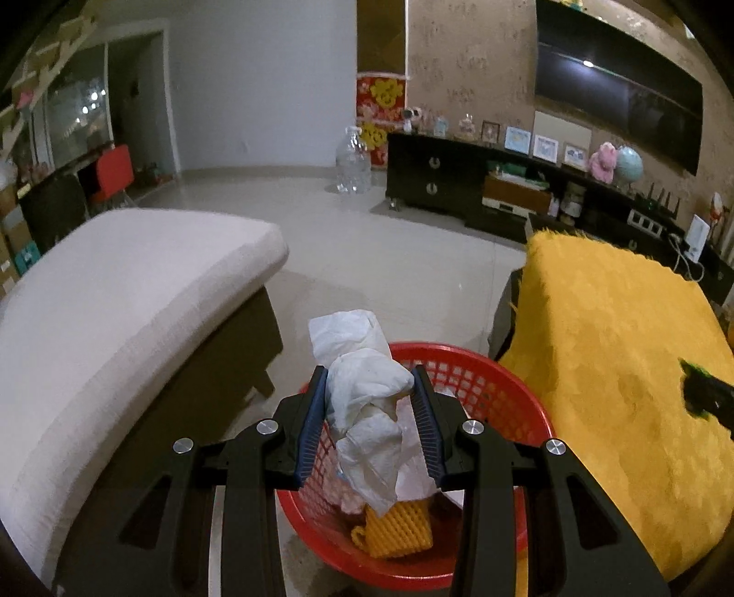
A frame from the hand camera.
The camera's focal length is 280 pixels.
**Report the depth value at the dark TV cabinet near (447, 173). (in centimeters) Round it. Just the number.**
124

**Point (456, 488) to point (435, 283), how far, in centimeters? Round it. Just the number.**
98

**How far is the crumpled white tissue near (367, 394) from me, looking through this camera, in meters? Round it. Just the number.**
0.10

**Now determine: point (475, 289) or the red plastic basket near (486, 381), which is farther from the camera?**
point (475, 289)

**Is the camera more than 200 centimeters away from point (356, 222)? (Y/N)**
N.

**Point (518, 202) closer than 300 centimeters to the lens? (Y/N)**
Y.

